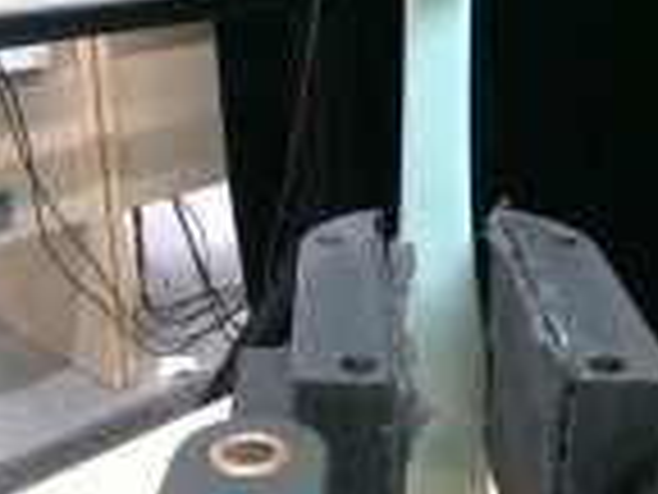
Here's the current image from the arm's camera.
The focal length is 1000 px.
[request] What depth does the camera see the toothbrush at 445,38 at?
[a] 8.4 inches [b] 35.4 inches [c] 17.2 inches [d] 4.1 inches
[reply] [d]
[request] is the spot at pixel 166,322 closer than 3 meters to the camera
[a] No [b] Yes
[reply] [b]
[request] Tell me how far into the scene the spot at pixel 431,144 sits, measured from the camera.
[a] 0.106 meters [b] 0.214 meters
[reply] [a]
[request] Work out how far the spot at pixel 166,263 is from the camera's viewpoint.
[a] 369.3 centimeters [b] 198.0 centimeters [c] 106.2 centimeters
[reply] [b]
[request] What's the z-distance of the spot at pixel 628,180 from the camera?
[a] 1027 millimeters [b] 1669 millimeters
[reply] [a]
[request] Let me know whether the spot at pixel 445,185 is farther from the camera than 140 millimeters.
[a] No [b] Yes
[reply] [a]
